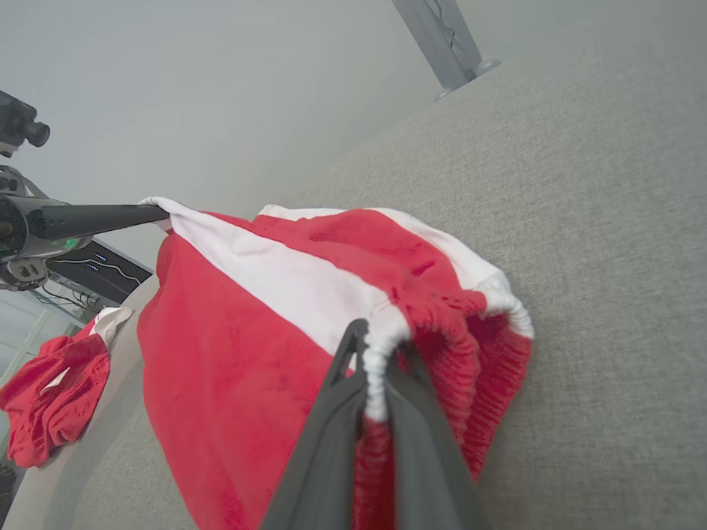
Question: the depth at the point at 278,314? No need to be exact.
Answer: 7 inches.

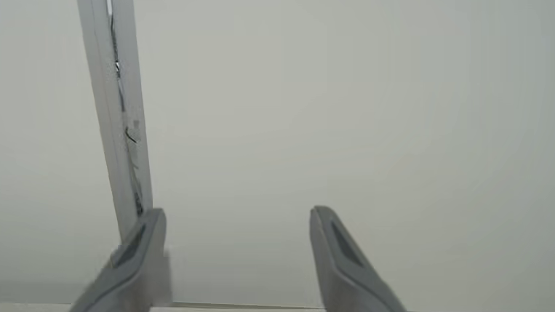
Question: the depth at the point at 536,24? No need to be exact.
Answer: 22 inches.

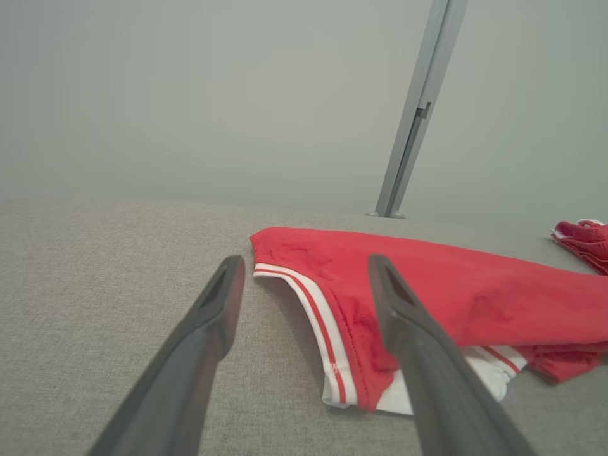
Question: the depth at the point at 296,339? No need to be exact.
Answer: 9 inches.

